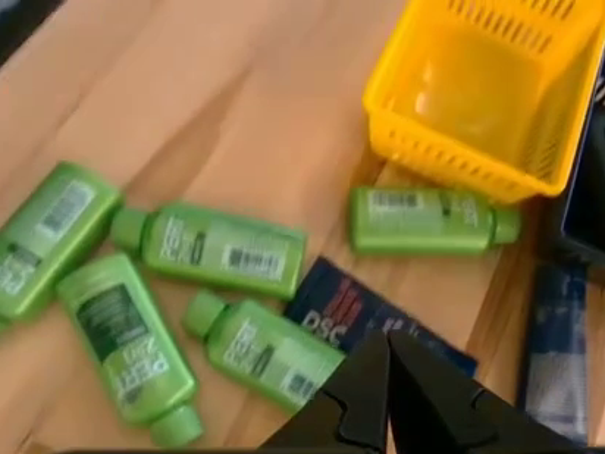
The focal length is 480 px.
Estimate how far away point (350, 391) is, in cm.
7.3
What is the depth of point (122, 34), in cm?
29.5
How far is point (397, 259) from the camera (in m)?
0.277
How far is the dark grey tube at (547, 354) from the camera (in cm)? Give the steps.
Real size ≈ 3.3 cm
Edges: (523, 354), (586, 354)
Apparent size = 586 − 523 = 63 px
Depth = focal length × real size ÷ apparent size = 480 × 3.3 ÷ 63 = 25.1 cm
